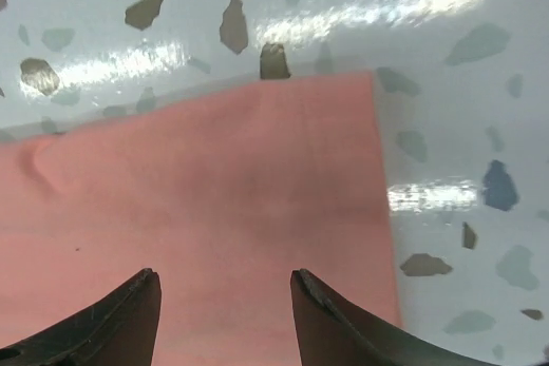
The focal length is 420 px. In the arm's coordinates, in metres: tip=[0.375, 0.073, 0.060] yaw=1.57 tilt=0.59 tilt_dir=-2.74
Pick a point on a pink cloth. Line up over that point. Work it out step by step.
Pink cloth: pixel (227, 190)
Going straight down, the gripper lands at: (254, 228)
Offset right in the picture ≈ -0.014 m
Offset up in the picture ≈ 0.018 m
Picture right, in the arm's axes = (cos(yaw), sin(yaw)) = (cos(1.57), sin(1.57)) = (0.001, 1.000)
Picture up, in the arm's axes = (-sin(yaw), cos(yaw)) = (-1.000, 0.001)
Move = offset right × picture right + offset up × picture up = -0.014 × (0.001, 1.000) + 0.018 × (-1.000, 0.001) = (-0.018, -0.014) m
Goal = tip + move = (0.375, 0.073) + (-0.018, -0.014) = (0.357, 0.059) m
Distance to move = √((-0.018)² + (-0.014)²) = 0.023 m
Lined up already (within 0.02 m)? 0.023 ≥ 0.02, so no
